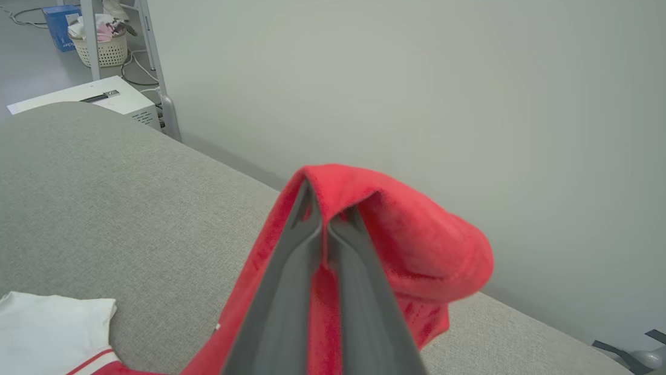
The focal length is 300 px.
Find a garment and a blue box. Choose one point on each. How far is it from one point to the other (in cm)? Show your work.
Garment: at (41, 333), depth ≈ 27.0 cm
Blue box: at (60, 15), depth ≈ 142.3 cm
Gap across the image ≈ 132.0 cm
Depth gap = 142.3 - 27.0 = 115.3 cm
Straight-line distance = √(gap across the image² + depth gap²) = √(132.0² + 115.3²) = 175.3 cm
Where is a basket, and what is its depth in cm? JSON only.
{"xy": [111, 48], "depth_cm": 135.2}
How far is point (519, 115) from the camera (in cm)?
38.8
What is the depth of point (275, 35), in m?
0.529
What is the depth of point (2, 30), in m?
1.638
